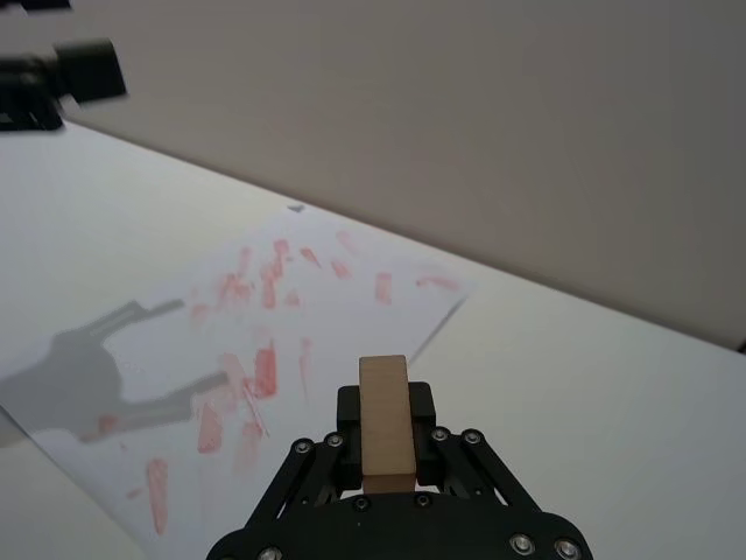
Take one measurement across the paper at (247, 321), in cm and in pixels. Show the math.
True span ≈ 29.5 cm
Edge pixels: (81, 482), (349, 224)
Apparent span = √((349 - 81)² + (482 - 224)²) = 372 px
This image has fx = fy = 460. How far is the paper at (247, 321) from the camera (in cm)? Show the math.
Distance = focal length · true span / apparent span = 460 · 29.5 / 372 = 36.5 cm
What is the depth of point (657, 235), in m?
0.337
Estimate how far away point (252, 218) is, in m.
0.452
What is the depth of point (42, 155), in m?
0.528
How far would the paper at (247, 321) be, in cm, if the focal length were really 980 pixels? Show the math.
Distance = focal length · true span / apparent span = 980 · 29.5 / 372 = 77.7 cm
